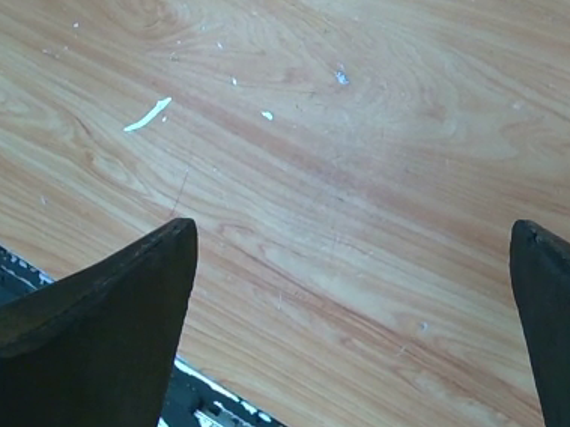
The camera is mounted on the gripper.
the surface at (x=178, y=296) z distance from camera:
141mm
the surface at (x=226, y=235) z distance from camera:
309mm
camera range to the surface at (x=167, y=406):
331mm
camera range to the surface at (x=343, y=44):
276mm
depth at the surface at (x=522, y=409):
254mm
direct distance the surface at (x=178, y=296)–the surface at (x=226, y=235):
168mm
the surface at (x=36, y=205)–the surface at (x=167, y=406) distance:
138mm
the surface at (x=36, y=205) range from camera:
360mm
